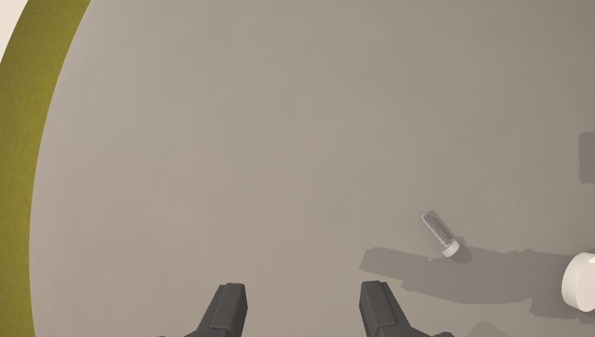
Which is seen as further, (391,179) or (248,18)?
(248,18)

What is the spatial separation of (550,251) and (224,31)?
308 mm

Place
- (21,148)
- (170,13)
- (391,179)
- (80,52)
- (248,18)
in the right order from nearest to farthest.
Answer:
(391,179) → (248,18) → (170,13) → (80,52) → (21,148)

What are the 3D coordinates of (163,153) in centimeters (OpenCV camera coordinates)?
(-10.6, -1.2, 21.1)

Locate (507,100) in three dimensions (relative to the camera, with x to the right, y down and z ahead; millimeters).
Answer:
(151, -49, 163)

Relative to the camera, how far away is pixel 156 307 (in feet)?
0.646

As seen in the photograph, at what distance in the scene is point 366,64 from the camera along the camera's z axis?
0.187 metres

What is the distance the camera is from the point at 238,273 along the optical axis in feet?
0.613

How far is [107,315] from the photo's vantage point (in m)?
0.207

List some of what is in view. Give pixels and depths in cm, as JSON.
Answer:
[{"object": "bolt", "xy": [440, 236], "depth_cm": 15.6}, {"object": "cap", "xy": [580, 282], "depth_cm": 11.8}]

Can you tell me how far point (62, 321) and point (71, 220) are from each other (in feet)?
0.432

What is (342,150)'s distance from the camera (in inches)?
7.22

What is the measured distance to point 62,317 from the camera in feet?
0.726

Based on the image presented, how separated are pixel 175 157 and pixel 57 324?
0.280 metres

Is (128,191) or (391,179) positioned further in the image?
(128,191)

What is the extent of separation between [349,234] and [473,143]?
104mm

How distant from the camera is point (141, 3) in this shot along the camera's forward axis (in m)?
0.245

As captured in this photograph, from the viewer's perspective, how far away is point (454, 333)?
152 millimetres
